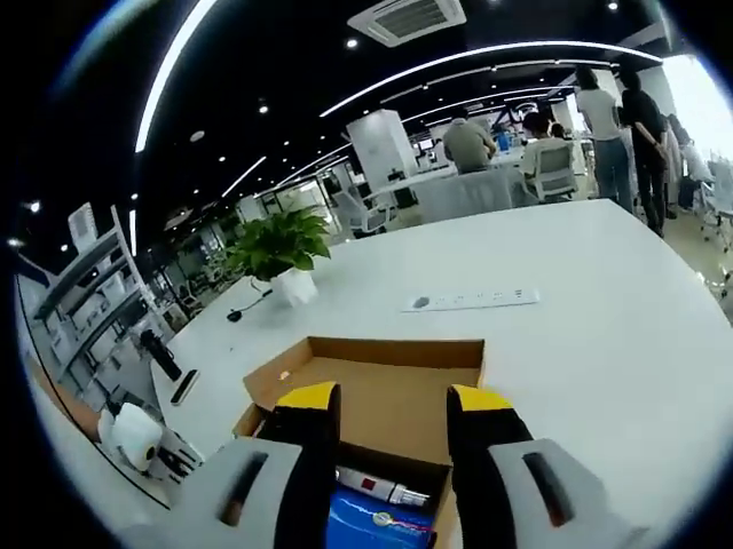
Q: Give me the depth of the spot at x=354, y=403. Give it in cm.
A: 26.2 centimeters.
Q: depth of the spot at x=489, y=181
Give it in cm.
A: 102.8 centimeters.
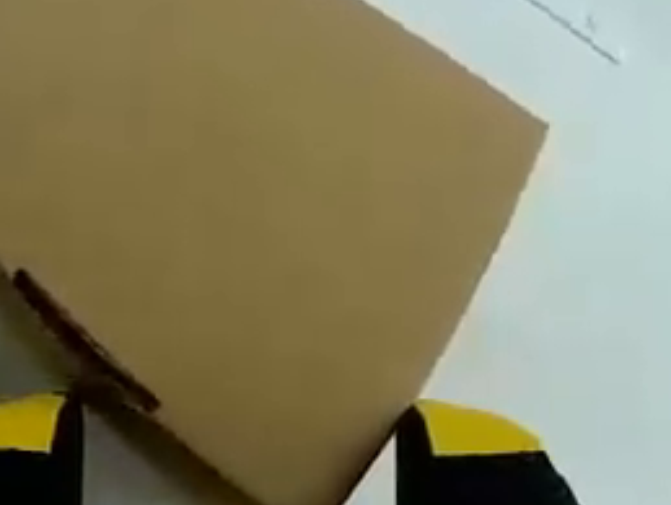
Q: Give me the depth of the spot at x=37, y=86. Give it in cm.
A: 12.2 centimeters.
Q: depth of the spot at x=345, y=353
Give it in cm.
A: 11.8 centimeters.
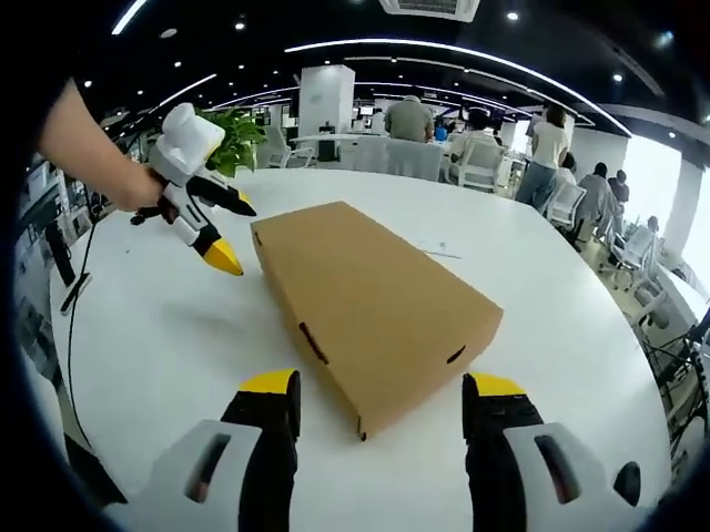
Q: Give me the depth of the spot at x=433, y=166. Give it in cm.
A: 108.0 centimeters.
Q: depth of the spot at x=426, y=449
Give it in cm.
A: 16.6 centimeters.
